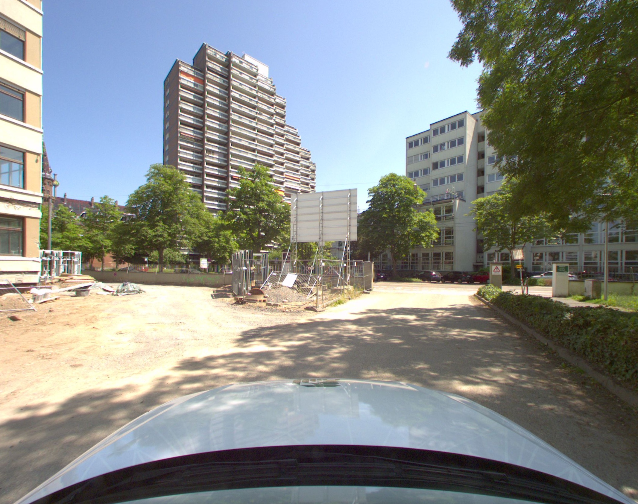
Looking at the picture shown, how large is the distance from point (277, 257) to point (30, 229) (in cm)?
3330

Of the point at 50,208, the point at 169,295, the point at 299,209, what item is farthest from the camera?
the point at 50,208

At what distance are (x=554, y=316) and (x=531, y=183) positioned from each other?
106 inches

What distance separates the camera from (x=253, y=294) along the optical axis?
13.1 metres

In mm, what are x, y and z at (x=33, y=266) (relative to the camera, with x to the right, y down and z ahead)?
(-18656, 957, 18483)

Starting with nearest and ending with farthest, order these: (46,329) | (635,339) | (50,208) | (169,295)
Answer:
(635,339) < (46,329) < (169,295) < (50,208)

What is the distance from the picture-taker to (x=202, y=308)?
37.7 feet

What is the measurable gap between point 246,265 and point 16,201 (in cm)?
1591

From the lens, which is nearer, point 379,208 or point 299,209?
point 299,209

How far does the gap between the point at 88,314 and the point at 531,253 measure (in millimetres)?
50734

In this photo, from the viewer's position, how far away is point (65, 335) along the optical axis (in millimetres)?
6440

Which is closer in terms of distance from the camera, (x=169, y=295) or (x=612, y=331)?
(x=612, y=331)

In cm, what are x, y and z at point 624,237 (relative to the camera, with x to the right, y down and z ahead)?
(3736, -173, 3665)

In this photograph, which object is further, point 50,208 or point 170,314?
point 50,208

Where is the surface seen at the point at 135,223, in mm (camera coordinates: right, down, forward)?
(-18862, -2889, 29529)

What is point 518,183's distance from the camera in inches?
243

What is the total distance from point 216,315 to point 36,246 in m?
17.6

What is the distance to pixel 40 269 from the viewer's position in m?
18.8

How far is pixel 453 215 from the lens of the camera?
43648mm

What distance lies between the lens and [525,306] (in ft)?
24.6

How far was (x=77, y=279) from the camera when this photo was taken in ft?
70.5

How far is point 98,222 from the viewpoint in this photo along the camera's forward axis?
1467 inches

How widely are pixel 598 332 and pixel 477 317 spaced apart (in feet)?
17.3
